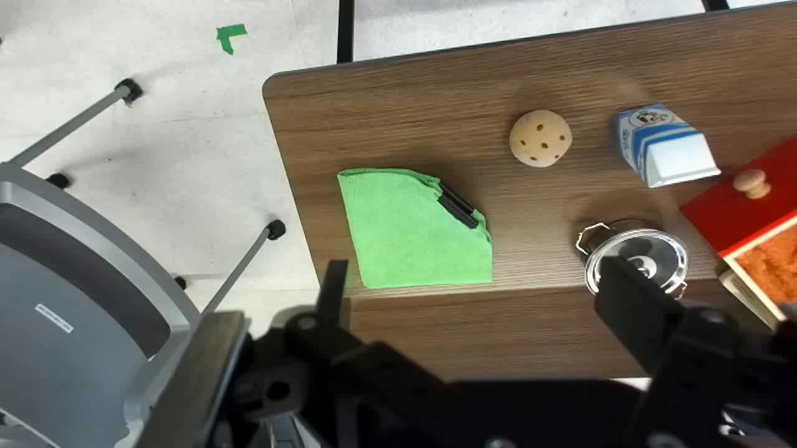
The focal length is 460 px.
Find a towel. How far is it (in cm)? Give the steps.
Position in the image: (411, 239)
Opposite edges: (350, 229), (485, 223)
Span in pixels = √((485 - 350)² + (229 - 223)²) = 135 px
Physical span ≈ 14.7 cm
Distance = focal length · physical span / span in pixels = 460 · 14.7 / 135 = 50.1 cm
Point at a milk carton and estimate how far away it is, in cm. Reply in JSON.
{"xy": [663, 144], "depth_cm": 34.3}
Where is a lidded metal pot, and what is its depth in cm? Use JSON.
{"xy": [647, 258], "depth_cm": 47.0}
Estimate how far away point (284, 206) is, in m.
1.346
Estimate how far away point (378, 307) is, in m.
0.578
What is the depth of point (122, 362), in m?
0.895
